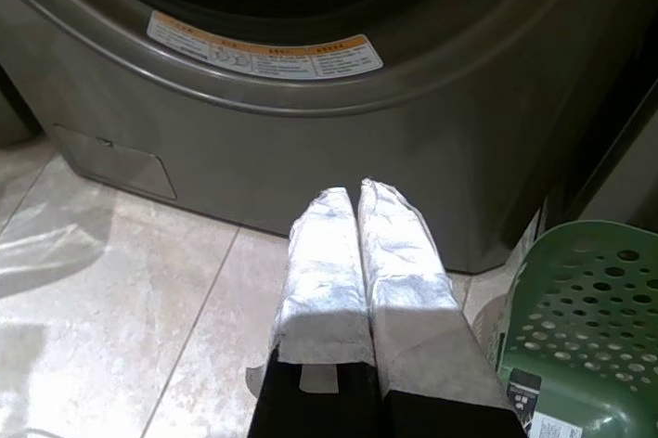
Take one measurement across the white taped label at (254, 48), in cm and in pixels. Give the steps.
Physical span ≈ 24.0 cm
Opposite edges: (150, 37), (382, 63)
Apparent span = √((382 − 150)² + (63 − 37)²) = 233 px
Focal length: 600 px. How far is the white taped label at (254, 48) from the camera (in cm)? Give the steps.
Depth = focal length × physical span ÷ apparent span = 600 × 24.0 ÷ 233 = 61.8 cm
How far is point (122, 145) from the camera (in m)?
0.766
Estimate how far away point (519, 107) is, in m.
0.515
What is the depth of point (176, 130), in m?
0.693
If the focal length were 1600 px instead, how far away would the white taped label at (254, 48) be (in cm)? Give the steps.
Depth = focal length × physical span ÷ apparent span = 1600 × 24.0 ÷ 233 = 164.8 cm
